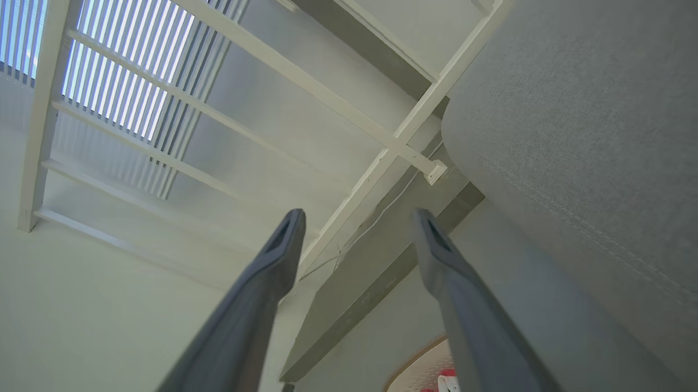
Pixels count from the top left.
whats closer to the camera the point at <509, 331> or the point at <94, 289>
a) the point at <94, 289>
b) the point at <509, 331>
Answer:
b)
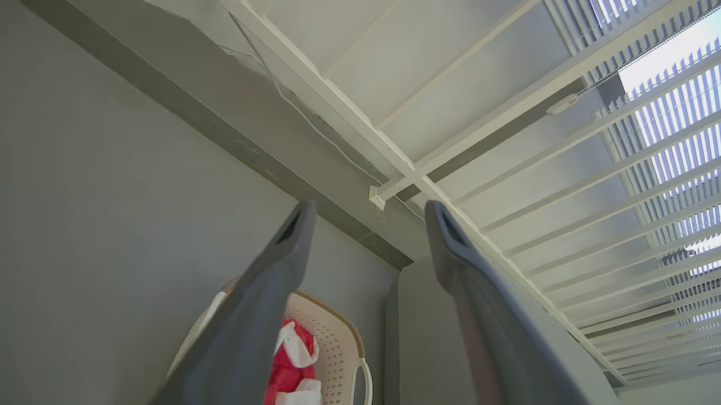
whats closer to the camera the point at <520, 241> or the point at <359, 162>
a) the point at <520, 241>
b) the point at <359, 162>
Answer:
b)
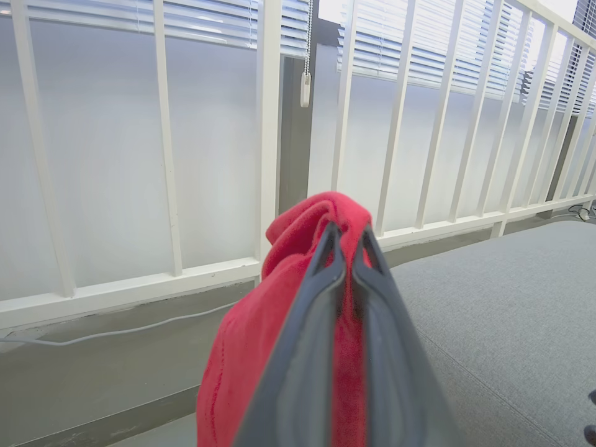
whats closer to the camera the point at <230, 90> or the point at <464, 269>
a) the point at <230, 90>
b) the point at <464, 269>
Answer:
b)
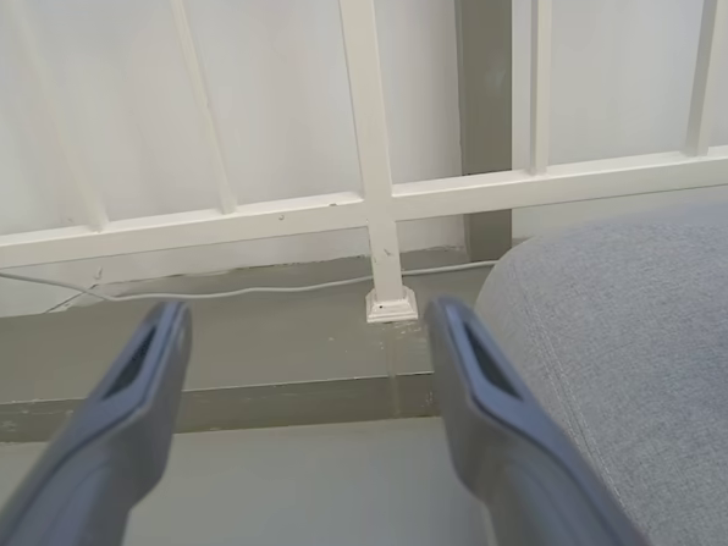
whats closer to the camera the point at <450, 242> or the point at <16, 430>
a) the point at <450, 242>
b) the point at <16, 430>
Answer:
b)
